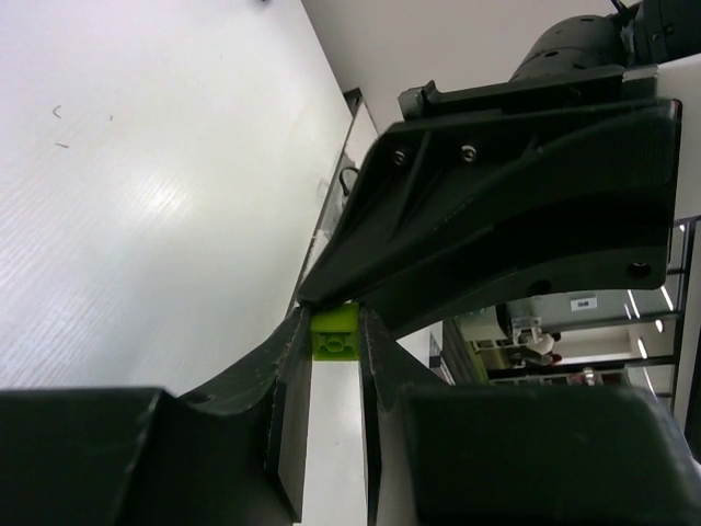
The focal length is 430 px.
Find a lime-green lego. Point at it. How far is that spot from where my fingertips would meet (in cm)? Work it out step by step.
Where the fingertips would meet: pixel (335, 317), depth ≈ 14.9 cm
Lime-green lego: pixel (334, 328), depth ≈ 14.0 cm
Ahead = object depth - fingertip depth = 14.0 - 14.9 = -0.9 cm
Right of the fingertips ≈ 0.0 cm
Down from the fingertips ≈ 0.3 cm
Straight-line distance = sqrt(ahead^2 + right^2 + down^2) = sqrt((-0.9)^2 + 0.0^2 + 0.3^2) = 0.9 cm
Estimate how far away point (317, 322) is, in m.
0.142
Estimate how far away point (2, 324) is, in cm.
23.0
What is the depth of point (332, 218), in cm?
64.4
